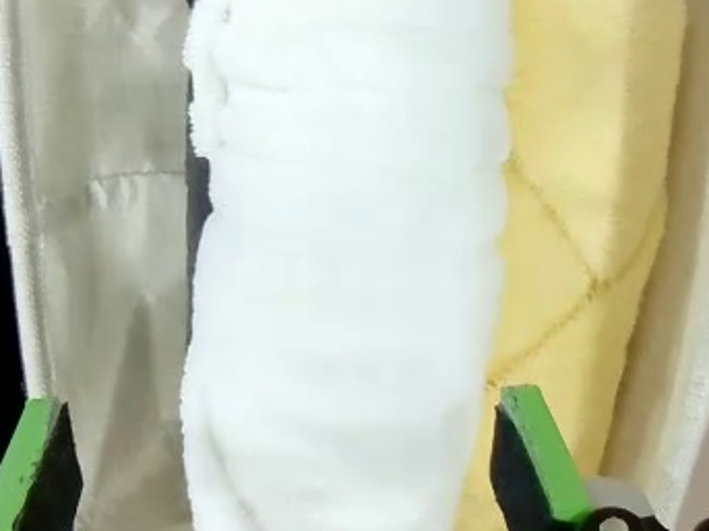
The white towel at (327, 257) and the pale yellow towel at (586, 234): which one is nearer to the camera?
=> It looks like the white towel is nearer.
In the actual world, the pale yellow towel at (586, 234) is how far from the white towel at (327, 257)?
=> ~8.9 cm
Between the point at (265, 257) and the point at (521, 358), what's the distance?
=> Estimated: 10.0 cm.
In three-dimensional space, how far apart are the point at (255, 360) and the point at (112, 416)?
=> Estimated: 14.3 cm.
Tell me whether the point at (457, 32) is closer to the camera than the point at (112, 416). (yes/no)
=> Yes
